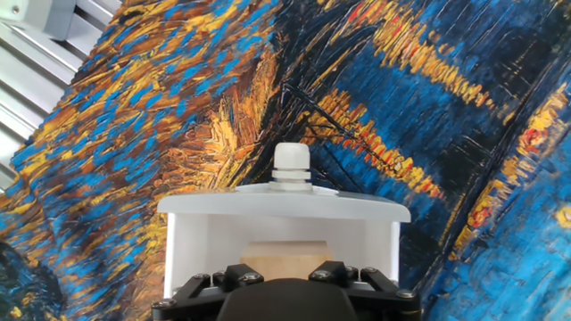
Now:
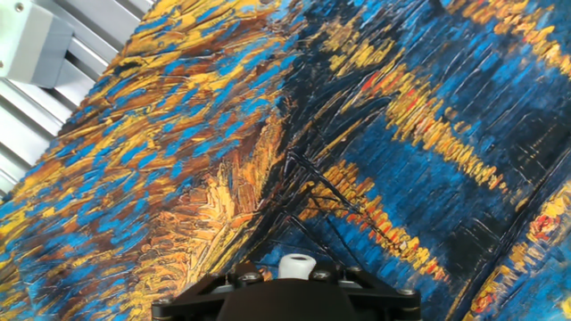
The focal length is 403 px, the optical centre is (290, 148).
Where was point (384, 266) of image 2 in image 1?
[381, 187]
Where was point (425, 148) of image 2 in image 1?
[412, 71]
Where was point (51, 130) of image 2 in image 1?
[65, 79]
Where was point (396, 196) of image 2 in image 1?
[388, 120]
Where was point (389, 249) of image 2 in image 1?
[384, 170]
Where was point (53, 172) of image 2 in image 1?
[69, 118]
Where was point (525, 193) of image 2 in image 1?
[512, 107]
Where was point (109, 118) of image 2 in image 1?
[117, 64]
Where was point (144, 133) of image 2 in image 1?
[150, 75]
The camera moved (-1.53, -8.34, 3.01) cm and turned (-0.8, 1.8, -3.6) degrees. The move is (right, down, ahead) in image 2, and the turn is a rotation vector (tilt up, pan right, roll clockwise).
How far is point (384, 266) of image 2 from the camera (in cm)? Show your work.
In image 1: (381, 187)
Lens distortion: small
With the camera's turn undone = (381, 187) rotated by (0.8, -1.8, 3.6) degrees = (365, 186)
Disparity in y = 186 - 266 = -80 px
Pixels from centre = 186 - 148 = 38 px
Depth = (focal length * move down - pixels from centre * move ahead) / disparity = (403 * (-8.34) - 38 * 3.01) / (-80) = (-3361.02 - 114.38) / (-80) = -3475.4 / (-80) = 43.4 cm
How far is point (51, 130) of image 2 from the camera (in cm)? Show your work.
In image 1: (65, 79)
Lens distortion: small
With the camera's turn undone = (65, 79) rotated by (0.8, -1.8, 3.6) degrees = (53, 57)
Disparity in y = 57 - 130 = -73 px
Pixels from centre = 57 - 148 = -91 px
Depth = (focal length * move down - pixels from centre * move ahead) / disparity = (403 * (-8.34) - (-91) * 3.01) / (-73) = (-3361.02 - (-273.91)) / (-73) = -3087.11 / (-73) = 42.3 cm
